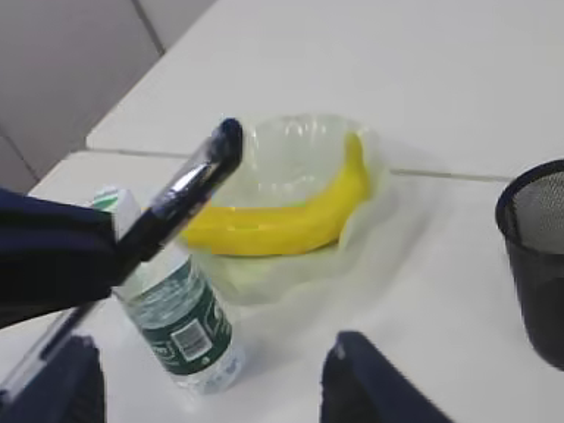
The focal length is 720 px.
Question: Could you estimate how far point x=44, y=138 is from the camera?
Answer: It's roughly 1.557 metres from the lens.

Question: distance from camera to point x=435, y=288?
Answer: It's 0.546 metres away.

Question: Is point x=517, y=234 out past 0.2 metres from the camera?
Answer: Yes

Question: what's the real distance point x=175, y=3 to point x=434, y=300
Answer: Approximately 1.231 metres.

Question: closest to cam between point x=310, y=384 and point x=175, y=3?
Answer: Point x=310, y=384 is closer to the camera.

